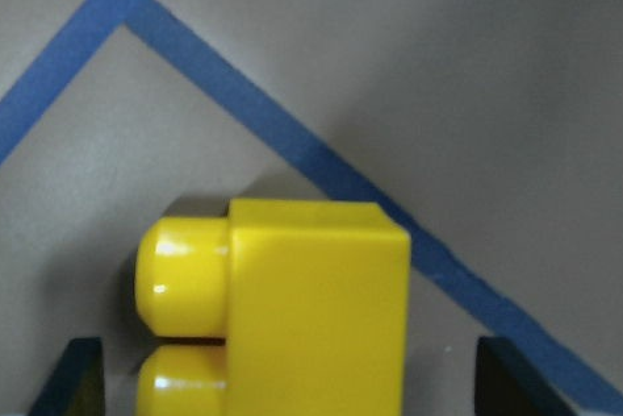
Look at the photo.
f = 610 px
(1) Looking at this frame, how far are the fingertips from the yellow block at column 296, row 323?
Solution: 34 mm.
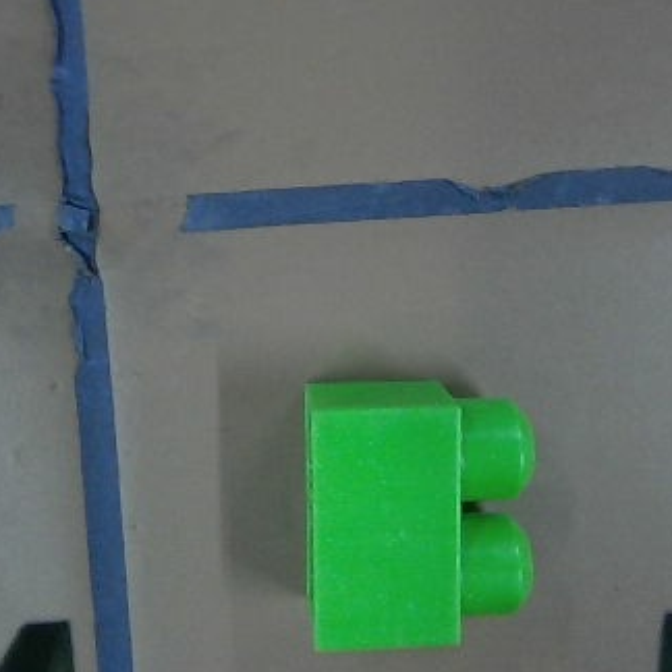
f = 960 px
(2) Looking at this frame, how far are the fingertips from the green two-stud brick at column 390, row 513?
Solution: 81 mm.
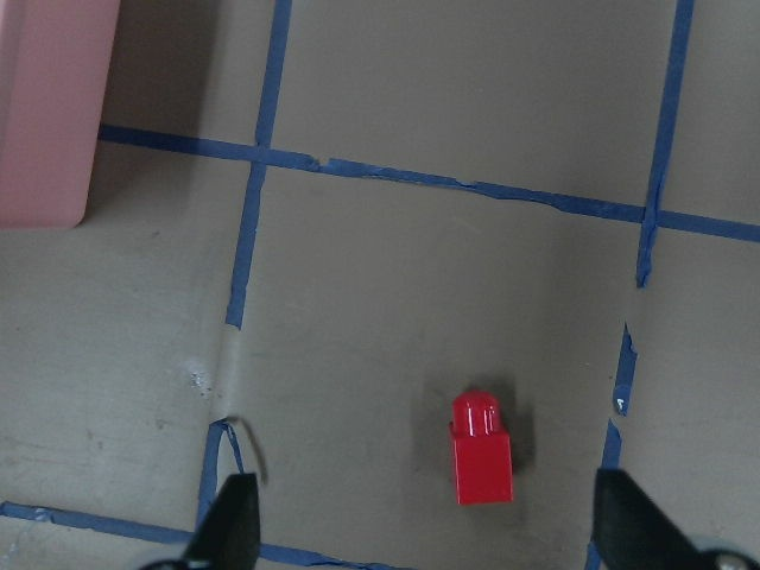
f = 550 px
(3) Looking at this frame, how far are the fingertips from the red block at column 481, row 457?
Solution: 154 mm.
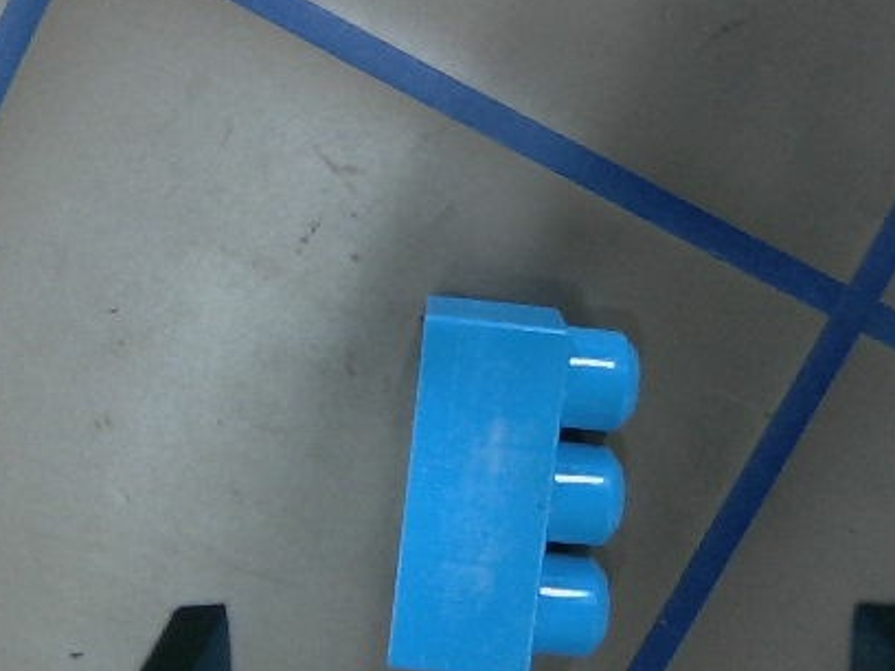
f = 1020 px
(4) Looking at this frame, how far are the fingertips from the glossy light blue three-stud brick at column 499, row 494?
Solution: 103 mm.
